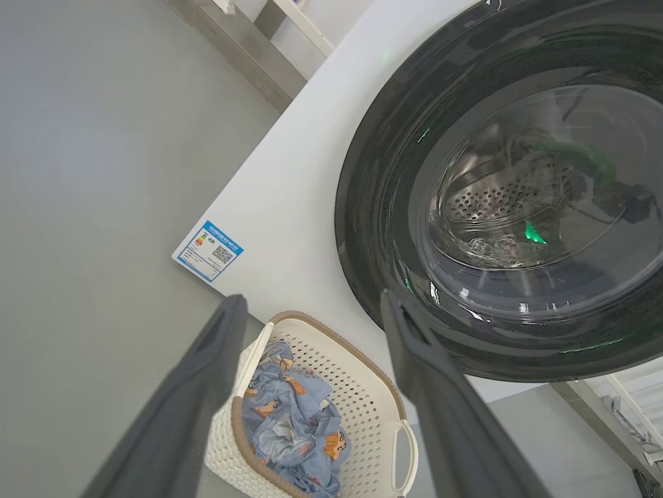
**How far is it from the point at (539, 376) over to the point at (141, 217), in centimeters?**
63.2 cm.

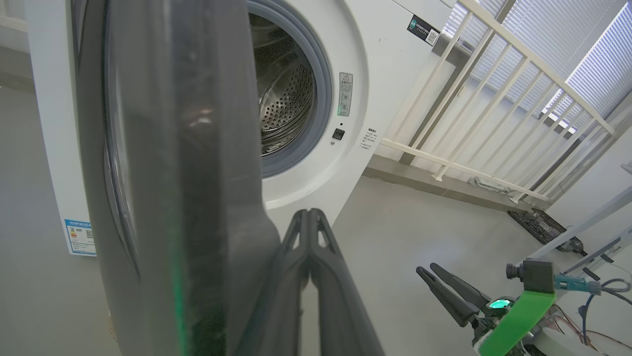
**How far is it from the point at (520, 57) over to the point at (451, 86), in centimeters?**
39.3 cm.

